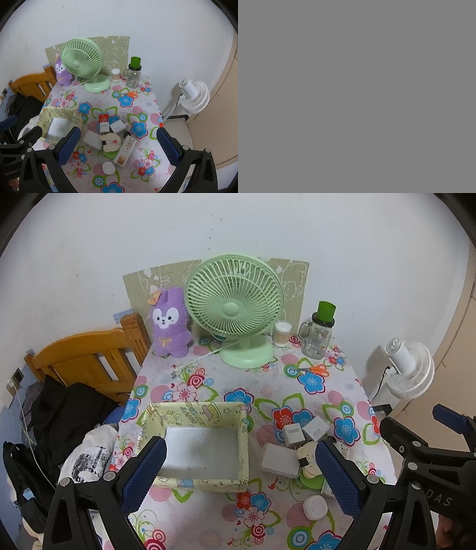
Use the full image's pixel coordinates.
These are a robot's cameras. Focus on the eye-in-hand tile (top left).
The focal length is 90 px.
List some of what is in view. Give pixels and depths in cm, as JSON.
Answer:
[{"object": "flat white rectangular block", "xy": [92, 139], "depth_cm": 32.3}, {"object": "white floor fan", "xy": [193, 96], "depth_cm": 51.2}, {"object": "white rounded puck", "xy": [109, 167], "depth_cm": 26.4}, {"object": "green disc", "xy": [110, 154], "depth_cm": 30.8}, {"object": "long white power strip", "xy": [126, 150], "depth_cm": 30.3}]

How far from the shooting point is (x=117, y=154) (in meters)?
0.292

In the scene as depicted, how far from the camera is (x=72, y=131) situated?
9.3 cm

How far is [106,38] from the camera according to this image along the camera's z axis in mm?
443

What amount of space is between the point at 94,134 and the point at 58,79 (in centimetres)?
47.4

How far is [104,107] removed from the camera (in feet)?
1.516

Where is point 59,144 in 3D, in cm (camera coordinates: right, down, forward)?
(-5.7, 4.2, 6.9)

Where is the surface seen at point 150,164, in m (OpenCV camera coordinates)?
(0.127, 0.245, 0.283)

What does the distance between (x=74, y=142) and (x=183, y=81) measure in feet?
2.379

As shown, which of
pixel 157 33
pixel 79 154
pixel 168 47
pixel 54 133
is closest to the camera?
pixel 79 154

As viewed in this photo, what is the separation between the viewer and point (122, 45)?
0.477 metres

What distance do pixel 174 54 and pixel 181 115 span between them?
107.4cm

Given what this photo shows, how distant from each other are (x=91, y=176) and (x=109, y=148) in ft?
0.463

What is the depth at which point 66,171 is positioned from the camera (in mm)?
246

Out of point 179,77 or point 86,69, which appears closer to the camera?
point 86,69

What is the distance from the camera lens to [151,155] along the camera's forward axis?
304 millimetres

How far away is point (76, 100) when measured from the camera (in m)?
0.489

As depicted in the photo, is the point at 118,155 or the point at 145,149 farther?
the point at 145,149
